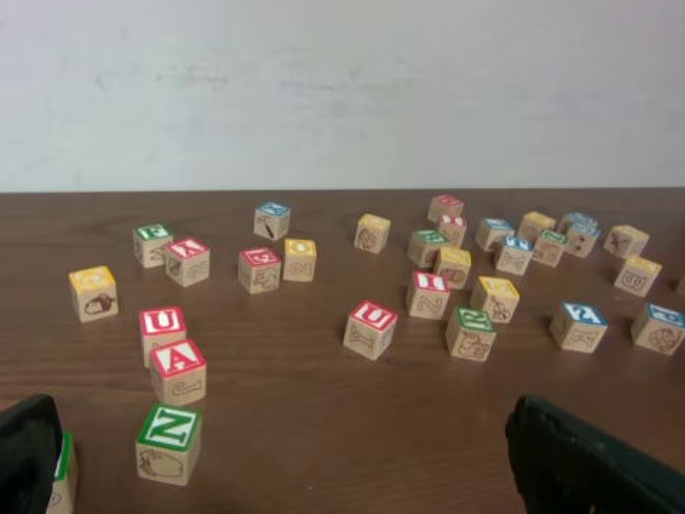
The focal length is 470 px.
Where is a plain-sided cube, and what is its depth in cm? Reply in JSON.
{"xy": [662, 323], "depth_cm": 40.0}
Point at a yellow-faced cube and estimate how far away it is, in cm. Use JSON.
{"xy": [640, 270], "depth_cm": 48.4}
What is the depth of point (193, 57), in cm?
53.4
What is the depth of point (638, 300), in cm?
48.5
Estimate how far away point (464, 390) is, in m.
0.35
